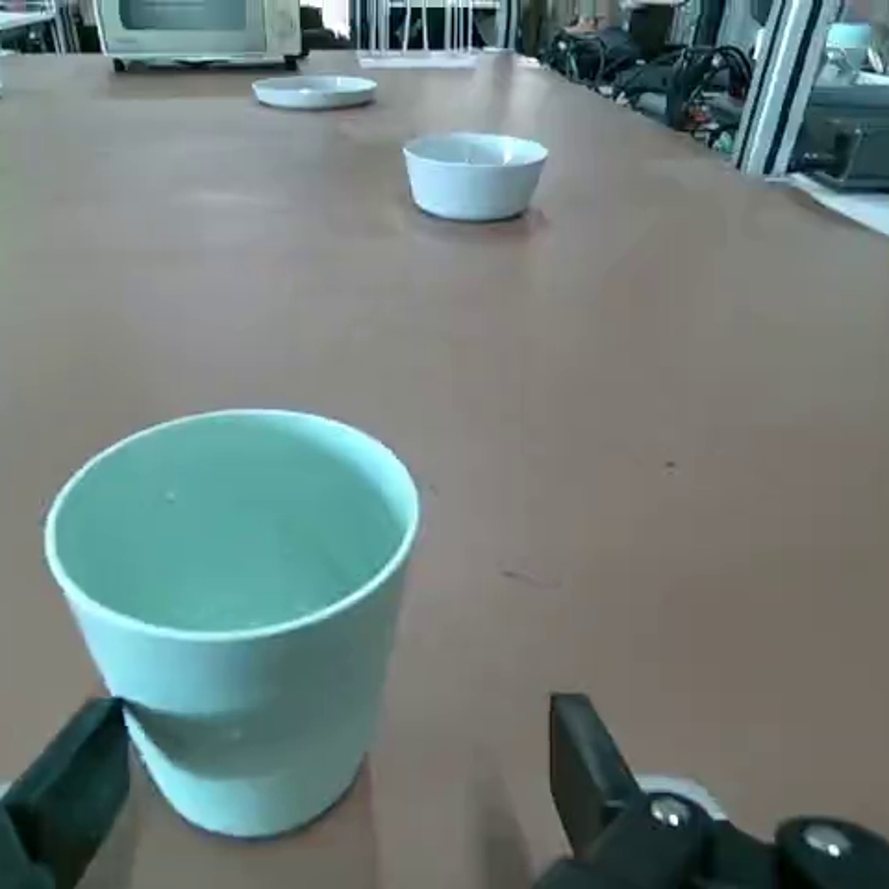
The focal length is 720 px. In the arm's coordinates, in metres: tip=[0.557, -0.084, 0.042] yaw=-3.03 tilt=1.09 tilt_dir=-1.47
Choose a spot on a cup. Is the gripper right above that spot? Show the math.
Cup: at (234, 612)
Spot straight below the gripper: (346, 753)
Offset right in the image ≈ -0.033 m
Offset up in the image ≈ 0.041 m
Image right, in the arm's axes = (cos(yaw), sin(yaw)) = (cos(-3.03), sin(-3.03)) = (-0.994, -0.111)
Image up, in the arm's axes = (-sin(yaw), cos(yaw)) = (0.111, -0.994)
Move = offset right · image right + offset up · image up = -0.033 · (-0.994, -0.111) + 0.041 · (0.111, -0.994) = (0.037, -0.037) m
Goal = tip + move = (0.557, -0.084) + (0.037, -0.037) = (0.594, -0.121) m
Length of the move = √(0.037² + (-0.037)²) = 0.052 m
Lined up (within 0.02 m)? 0.052 ≥ 0.02, so no
